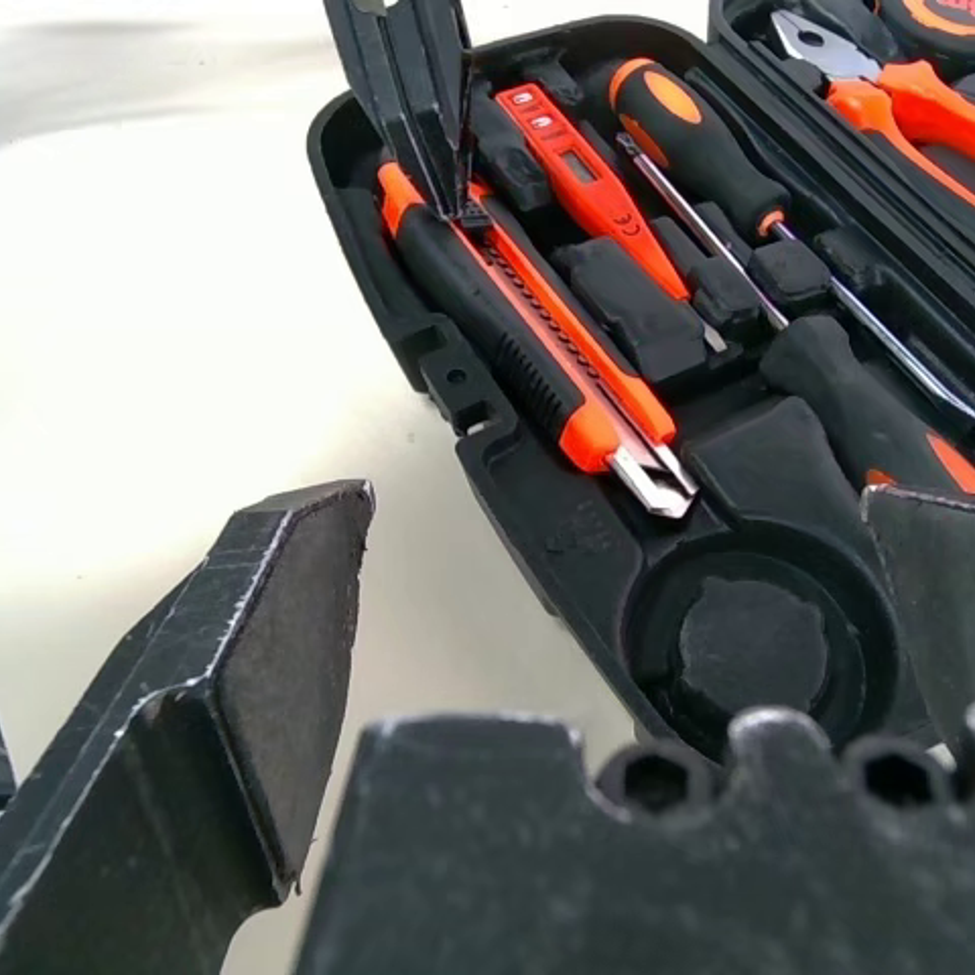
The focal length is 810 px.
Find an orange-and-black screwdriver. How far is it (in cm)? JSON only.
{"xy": [882, 441], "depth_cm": 19.6}
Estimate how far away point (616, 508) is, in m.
0.189
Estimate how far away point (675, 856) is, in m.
0.046
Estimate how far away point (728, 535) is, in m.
0.187
